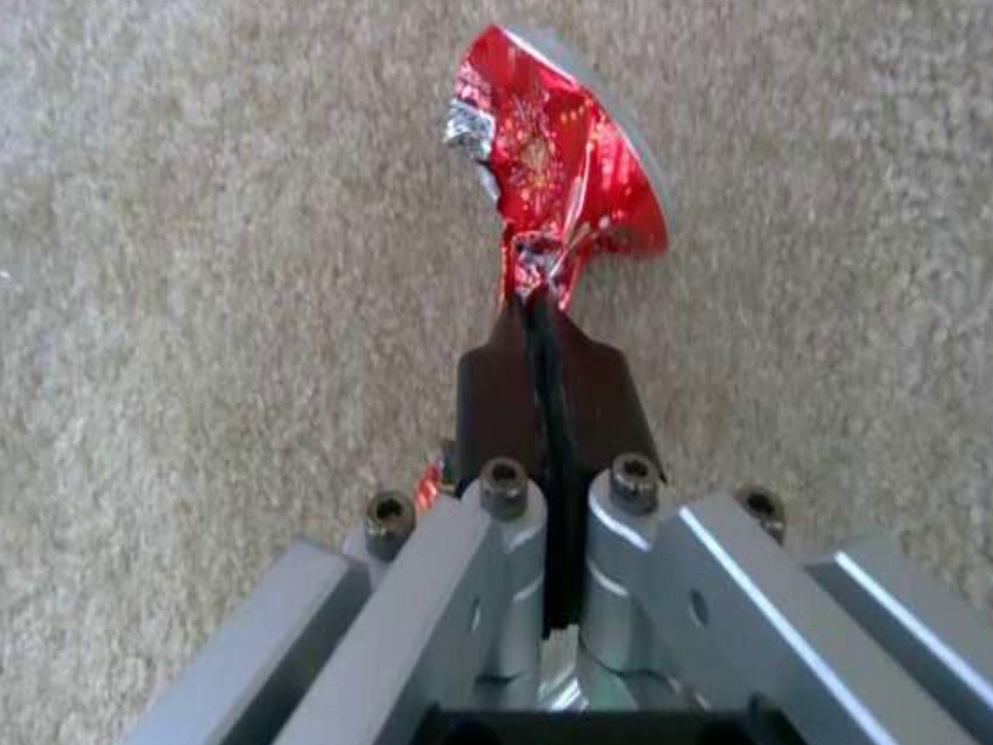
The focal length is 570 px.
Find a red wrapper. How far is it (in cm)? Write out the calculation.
Location: (570, 170)
Opposite edges: (484, 181), (635, 127)
Size in the image = √((635 - 484)² + (181 - 127)²) = 160 px
Actual size ≈ 3.7 cm
Depth = focal length × actual size / size in the image = 570 × 3.7 / 160 = 13.2 cm
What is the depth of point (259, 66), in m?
0.172
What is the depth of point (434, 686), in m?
0.066
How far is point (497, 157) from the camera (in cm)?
14.0
